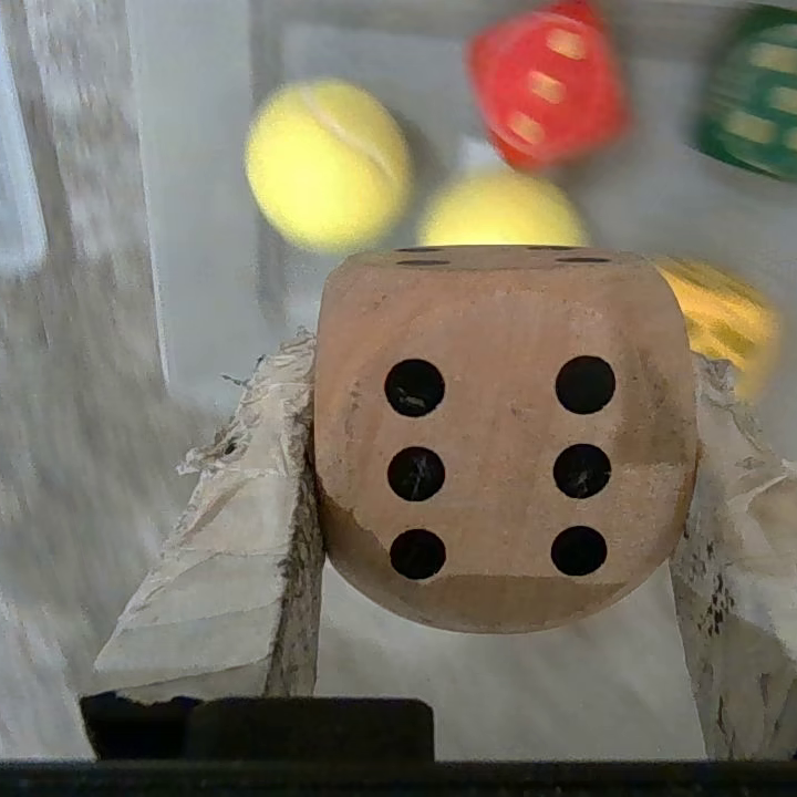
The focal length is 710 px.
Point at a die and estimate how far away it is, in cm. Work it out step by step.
Location: (541, 62)
Endpoints: (479, 109), (615, 62)
Size in pixels = sqrt((615 - 479)**2 + (109 - 62)**2) = 144 px
True size ~ 5.2 cm
Distance from the camera = focal length * true size / size in pixels = 710 * 5.2 / 144 = 25.6 cm
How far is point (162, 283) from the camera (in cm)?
39.1
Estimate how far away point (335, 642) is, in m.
0.466
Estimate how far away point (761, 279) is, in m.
0.318
